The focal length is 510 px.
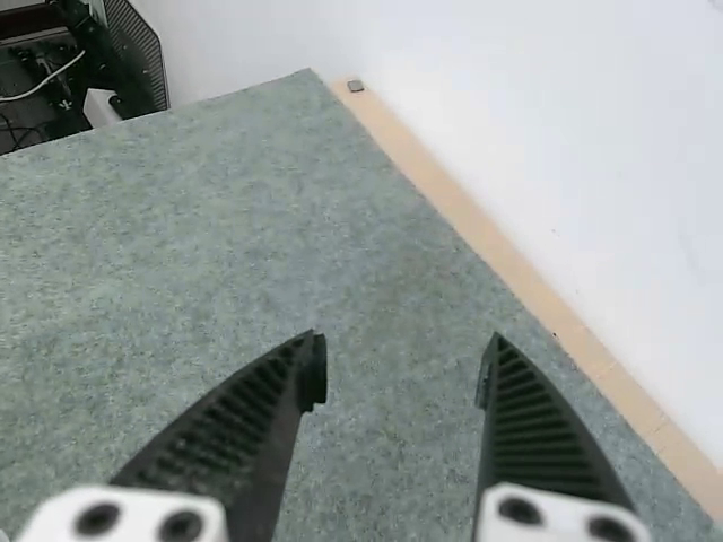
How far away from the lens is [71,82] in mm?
1252

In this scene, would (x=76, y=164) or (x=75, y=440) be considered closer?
(x=75, y=440)

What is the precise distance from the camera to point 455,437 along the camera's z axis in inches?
13.05

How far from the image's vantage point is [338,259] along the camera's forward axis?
38.4 cm

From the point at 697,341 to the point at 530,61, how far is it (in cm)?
22.9

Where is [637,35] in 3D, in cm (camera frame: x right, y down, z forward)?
(17.0, -13.8, 30.9)

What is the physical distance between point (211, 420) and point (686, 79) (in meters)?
0.328

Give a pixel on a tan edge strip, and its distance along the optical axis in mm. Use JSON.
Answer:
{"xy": [508, 271], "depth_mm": 413}

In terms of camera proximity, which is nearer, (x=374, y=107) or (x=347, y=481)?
(x=347, y=481)

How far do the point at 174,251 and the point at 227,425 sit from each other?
297 millimetres

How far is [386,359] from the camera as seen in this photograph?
0.351 metres

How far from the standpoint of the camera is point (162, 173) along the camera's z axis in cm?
40.0

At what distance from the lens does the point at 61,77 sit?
1.264 meters

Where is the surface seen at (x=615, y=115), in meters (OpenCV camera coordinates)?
(0.171, -0.099, 0.340)

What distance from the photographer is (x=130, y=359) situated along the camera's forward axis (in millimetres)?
327

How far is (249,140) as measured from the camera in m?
0.427

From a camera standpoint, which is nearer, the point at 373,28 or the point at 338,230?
the point at 338,230

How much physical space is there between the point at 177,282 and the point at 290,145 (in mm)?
152
